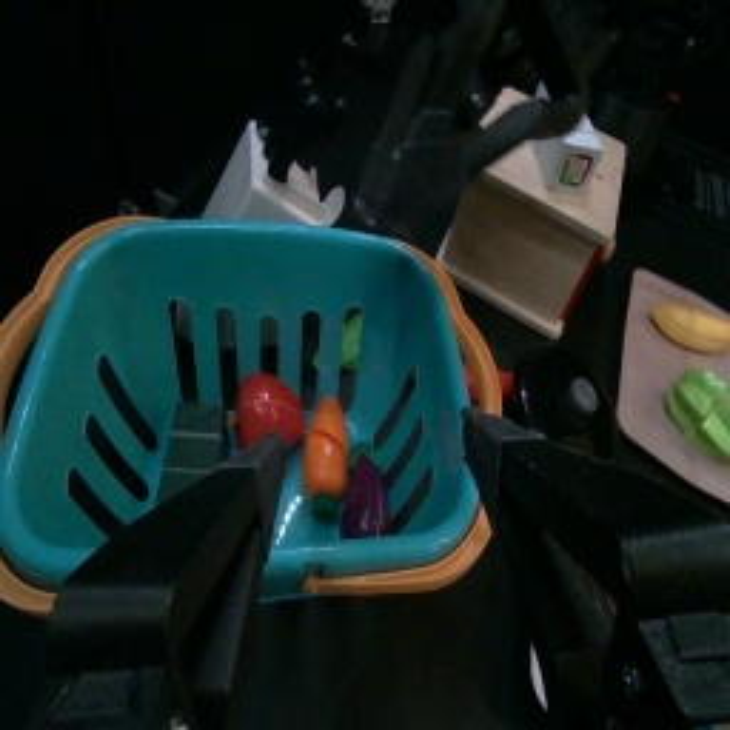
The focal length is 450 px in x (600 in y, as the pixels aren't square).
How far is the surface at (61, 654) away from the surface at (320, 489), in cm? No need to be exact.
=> About 26 centimeters.
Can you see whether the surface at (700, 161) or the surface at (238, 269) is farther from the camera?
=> The surface at (700, 161).
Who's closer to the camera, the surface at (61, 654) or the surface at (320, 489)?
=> The surface at (61, 654).
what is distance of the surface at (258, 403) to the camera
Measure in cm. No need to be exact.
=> About 32 centimeters.
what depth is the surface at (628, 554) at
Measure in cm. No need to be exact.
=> About 7 centimeters.
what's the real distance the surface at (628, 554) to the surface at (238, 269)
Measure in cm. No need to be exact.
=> About 28 centimeters.
